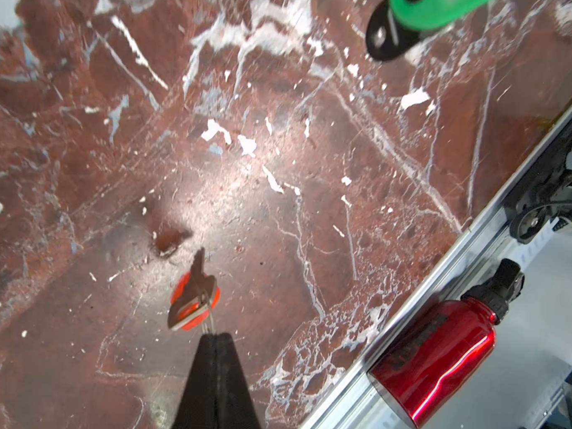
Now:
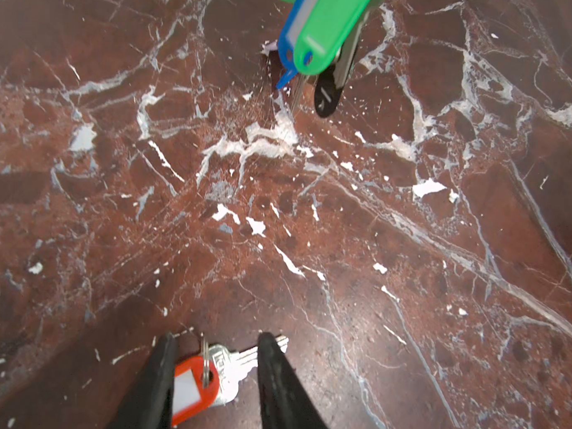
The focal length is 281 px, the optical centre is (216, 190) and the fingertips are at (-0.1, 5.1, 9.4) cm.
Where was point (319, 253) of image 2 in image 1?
[301, 170]
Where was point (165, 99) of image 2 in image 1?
out of view
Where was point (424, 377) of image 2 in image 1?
[347, 255]
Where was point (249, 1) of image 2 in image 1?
out of view
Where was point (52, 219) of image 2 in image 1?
out of view
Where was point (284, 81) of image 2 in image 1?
out of view
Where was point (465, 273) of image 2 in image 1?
[405, 180]
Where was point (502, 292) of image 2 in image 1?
[422, 193]
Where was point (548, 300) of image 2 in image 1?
[447, 196]
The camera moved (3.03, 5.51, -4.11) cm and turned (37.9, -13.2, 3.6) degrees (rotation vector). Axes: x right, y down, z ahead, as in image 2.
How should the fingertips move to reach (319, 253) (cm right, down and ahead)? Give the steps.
Match in image 1: (301, 170)
Lens distortion: small
Without the rotation = (301, 170) rotated by (-37.9, 13.2, -3.6) degrees = (413, 379)
Parallax in y = 379 - 253 = 126 px
Pixels from centre = 379 - 190 = 189 px
Depth = (focal length * move down - pixels from centre * move ahead) / parallax = (281 * 5.51 - 189 * (-4.11)) / 126 = (1548.31 - (-776.79)) / 126 = 2325.1 / 126 = 18.5 cm
Right of the camera ≈ 6.8 cm
Down from the camera ≈ 3.8 cm
Offset = (right, down, depth) - fingertips = (6.8, 3.8, 18.5) - (-0.1, 5.1, 9.4) = (6.9, -1.3, 9.1) cm
If I closed now, would that point be between the fingertips? no
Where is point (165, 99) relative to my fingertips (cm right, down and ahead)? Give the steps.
Match in image 1: out of view, so can't triangulate
Depth by eye ≈ 20.1 cm
Right of the camera ≈ -3.7 cm
Down from the camera ≈ -6.1 cm
Offset = (right, down, depth) - fingertips = (-3.7, -6.1, 20.1) - (-0.1, 5.1, 9.4) = (-3.6, -11.2, 10.7) cm
If I closed now, would that point be between the fingertips? no
